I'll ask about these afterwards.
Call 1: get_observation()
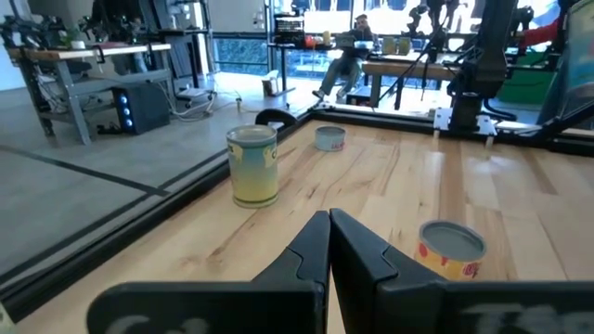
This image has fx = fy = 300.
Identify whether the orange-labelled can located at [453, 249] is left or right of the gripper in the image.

For the orange-labelled can located at [453, 249], it's right.

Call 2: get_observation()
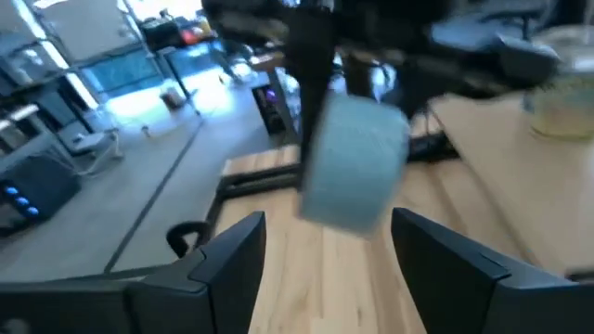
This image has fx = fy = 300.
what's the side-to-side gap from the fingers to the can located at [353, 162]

Approximately 1 cm to the right.

